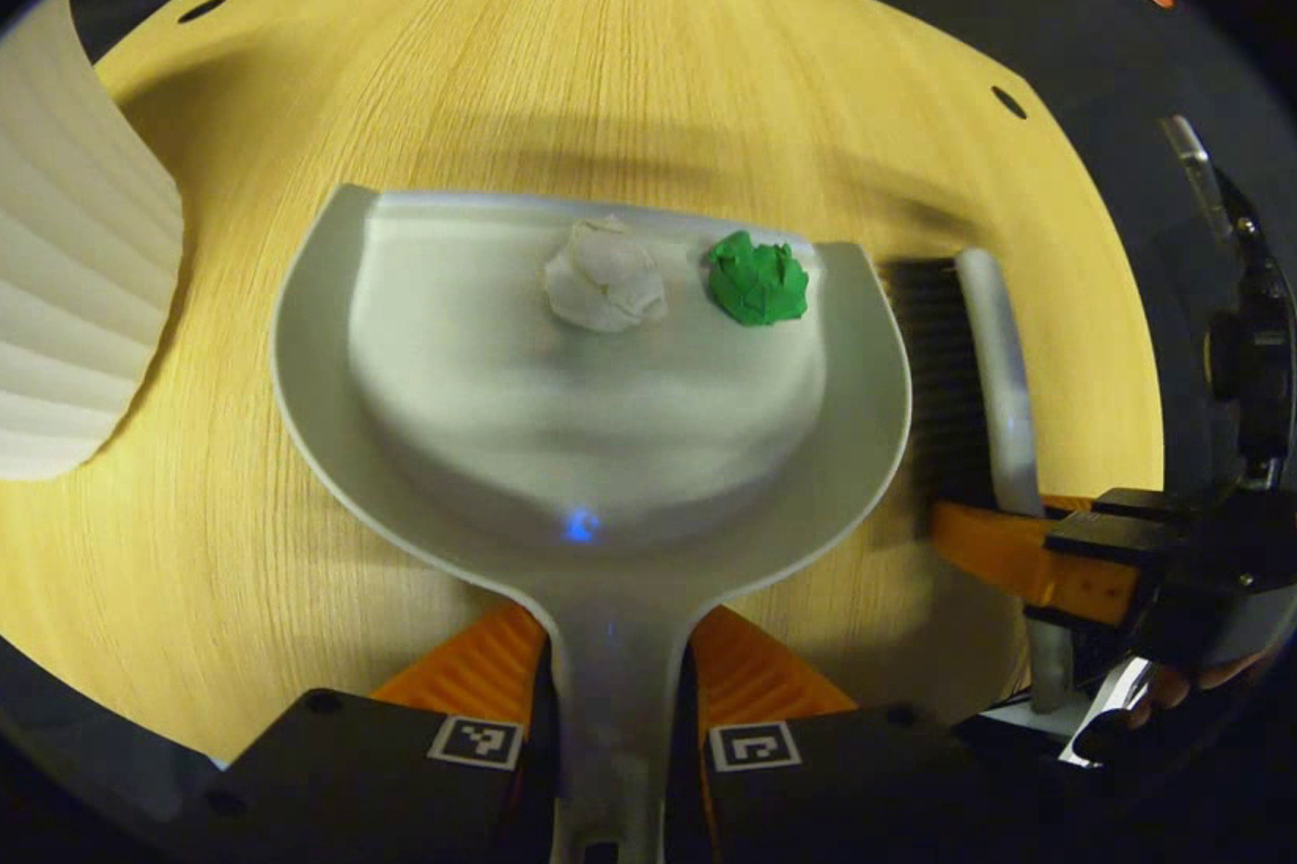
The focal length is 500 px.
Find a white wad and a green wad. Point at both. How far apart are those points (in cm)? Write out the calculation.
White wad: at (605, 276), depth: about 16.0 cm
Green wad: at (756, 279), depth: about 17.3 cm
Difference in the image plane: about 5.5 cm
Depth difference = 17.3 - 16.0 = 1.3 cm
Total distance = sqrt(difference in the image plane^2 + depth difference^2) = sqrt(5.5^2 + 1.3^2) = 5.7 cm
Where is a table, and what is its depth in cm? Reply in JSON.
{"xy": [263, 557], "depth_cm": 14.4}
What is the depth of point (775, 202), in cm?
21.7
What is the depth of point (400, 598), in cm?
15.1
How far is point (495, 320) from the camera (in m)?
0.17
